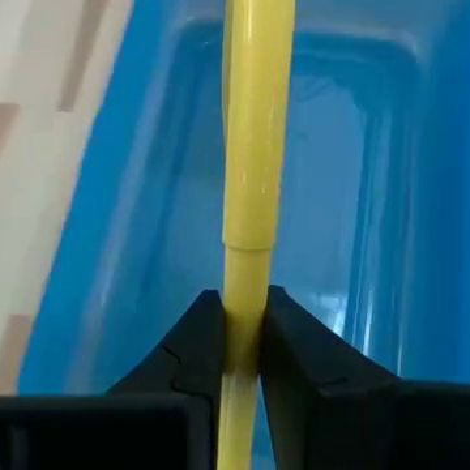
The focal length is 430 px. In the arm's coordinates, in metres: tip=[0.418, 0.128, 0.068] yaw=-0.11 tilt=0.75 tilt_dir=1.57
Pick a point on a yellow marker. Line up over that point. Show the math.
Yellow marker: at (246, 255)
Spot straight below the gripper: (232, 309)
Error right in the image ≈ 0.004 m
Error up in the image ≈ 0.004 m
Image right, in the arm's axes = (cos(yaw), sin(yaw)) = (cos(-0.11), sin(-0.11)) = (0.994, -0.110)
Image up, in the arm's axes = (-sin(yaw), cos(yaw)) = (0.110, 0.994)
Move = error right × image right + error up × image up = 0.004 × (0.994, -0.110) + 0.004 × (0.110, 0.994) = (0.004, 0.004) m
New position = tip + move = (0.418, 0.128) + (0.004, 0.004) = (0.422, 0.132) m
Distance to move = √(0.004² + 0.004²) = 0.006 m
Lined up before moving (within 0.02 m)? 0.006 < 0.02, so yes
